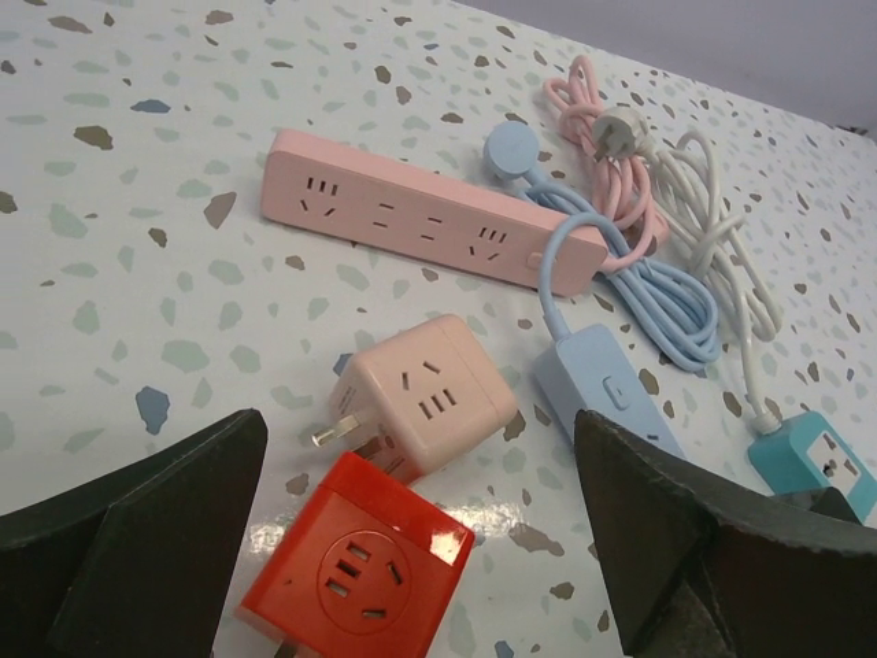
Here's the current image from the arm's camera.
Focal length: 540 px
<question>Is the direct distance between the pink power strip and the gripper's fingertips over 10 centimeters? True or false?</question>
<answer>true</answer>
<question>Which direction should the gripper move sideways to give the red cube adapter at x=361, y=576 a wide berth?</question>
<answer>right</answer>
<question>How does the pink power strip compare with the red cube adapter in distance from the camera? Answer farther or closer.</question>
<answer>farther</answer>
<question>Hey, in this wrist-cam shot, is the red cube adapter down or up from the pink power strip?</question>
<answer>down</answer>
